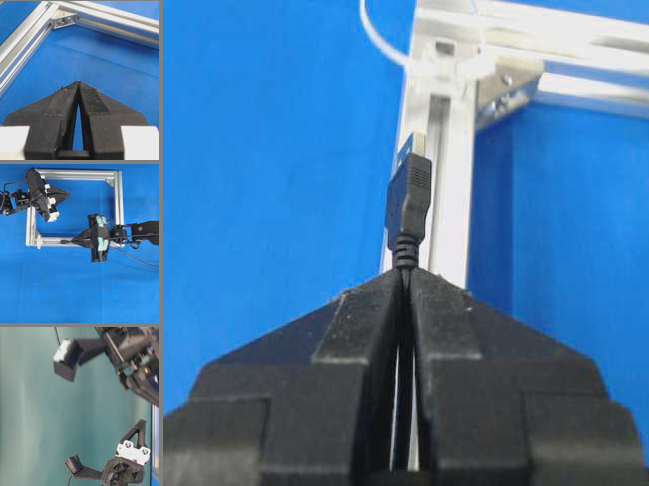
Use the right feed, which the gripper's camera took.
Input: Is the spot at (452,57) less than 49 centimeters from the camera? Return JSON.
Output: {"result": true}
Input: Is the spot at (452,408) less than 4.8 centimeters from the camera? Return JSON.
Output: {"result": false}
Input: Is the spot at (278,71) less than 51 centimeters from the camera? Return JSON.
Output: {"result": true}
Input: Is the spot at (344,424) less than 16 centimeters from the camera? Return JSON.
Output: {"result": true}
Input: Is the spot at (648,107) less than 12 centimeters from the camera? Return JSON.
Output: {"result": false}
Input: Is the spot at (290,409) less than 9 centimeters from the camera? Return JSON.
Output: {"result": true}
